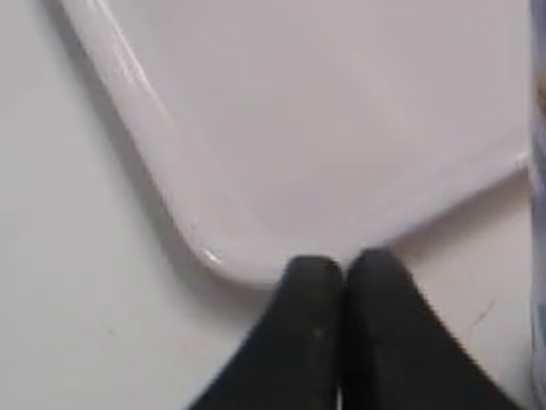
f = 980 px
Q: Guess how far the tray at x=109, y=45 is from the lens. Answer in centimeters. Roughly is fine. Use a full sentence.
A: From where the picture was taken, the tray at x=109, y=45 is about 33 centimeters away.
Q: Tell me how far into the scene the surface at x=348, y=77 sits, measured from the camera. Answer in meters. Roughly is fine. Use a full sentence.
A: Looking through the camera, the surface at x=348, y=77 is about 0.30 meters away.
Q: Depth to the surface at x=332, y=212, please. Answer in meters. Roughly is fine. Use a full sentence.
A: The surface at x=332, y=212 appears at a camera distance of 0.28 meters.
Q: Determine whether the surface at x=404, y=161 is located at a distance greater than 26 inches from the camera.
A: no
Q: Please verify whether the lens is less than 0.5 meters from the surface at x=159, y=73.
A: yes
